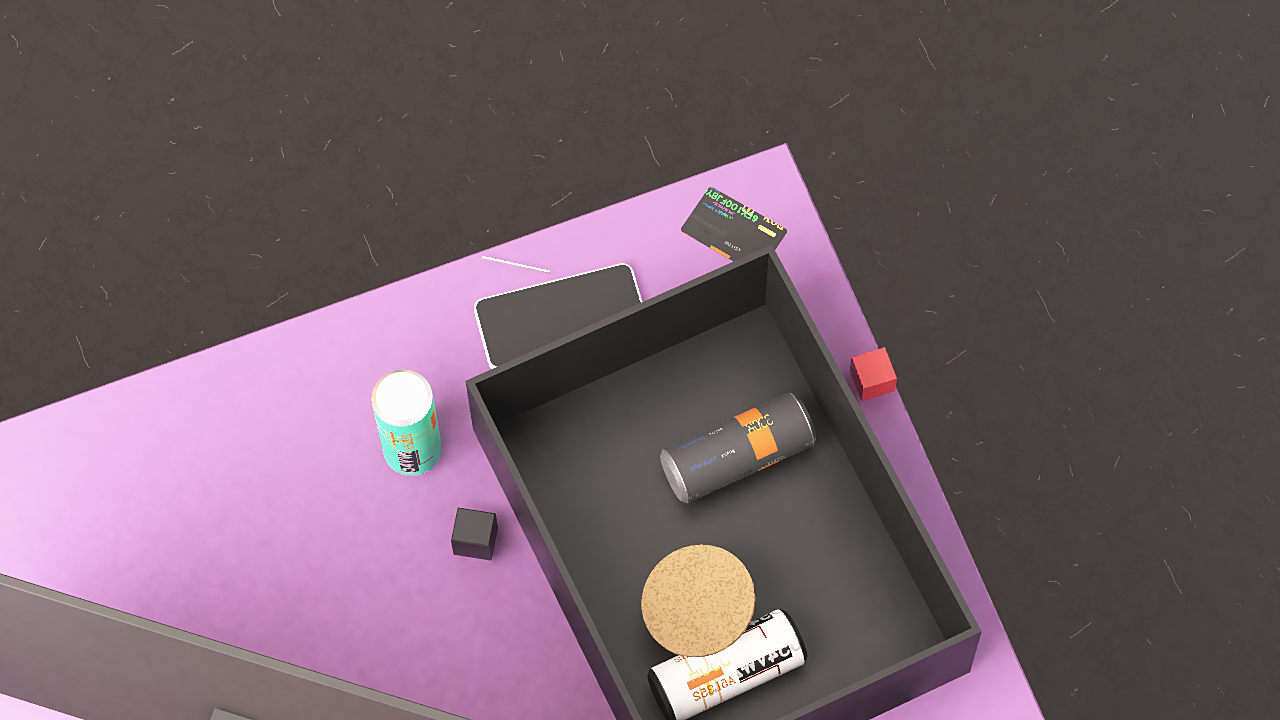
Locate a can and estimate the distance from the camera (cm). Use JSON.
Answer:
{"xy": [728, 668], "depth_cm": 290.0}

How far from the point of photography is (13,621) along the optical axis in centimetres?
261.3

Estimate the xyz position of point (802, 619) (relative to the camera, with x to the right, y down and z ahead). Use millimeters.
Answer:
(144, 230, 2970)

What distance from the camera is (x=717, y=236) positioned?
311.4 centimetres

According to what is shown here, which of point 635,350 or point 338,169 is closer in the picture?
point 635,350

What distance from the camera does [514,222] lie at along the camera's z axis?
4.12 meters

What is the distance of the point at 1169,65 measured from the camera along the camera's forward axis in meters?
4.19

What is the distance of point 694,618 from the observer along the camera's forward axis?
2.91m

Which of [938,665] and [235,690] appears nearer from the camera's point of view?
[235,690]

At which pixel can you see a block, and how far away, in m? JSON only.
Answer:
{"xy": [474, 534], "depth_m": 2.963}

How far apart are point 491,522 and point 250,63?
138.6 centimetres

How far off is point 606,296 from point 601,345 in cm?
10.5

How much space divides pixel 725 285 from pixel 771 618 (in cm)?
30.5

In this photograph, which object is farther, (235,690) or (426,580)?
(426,580)

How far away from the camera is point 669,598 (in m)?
2.93

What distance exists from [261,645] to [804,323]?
560 millimetres

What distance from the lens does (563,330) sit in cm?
307.1

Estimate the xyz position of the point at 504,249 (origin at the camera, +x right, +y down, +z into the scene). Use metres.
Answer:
(-0.126, -0.103, 3.112)

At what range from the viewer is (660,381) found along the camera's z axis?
3057 mm
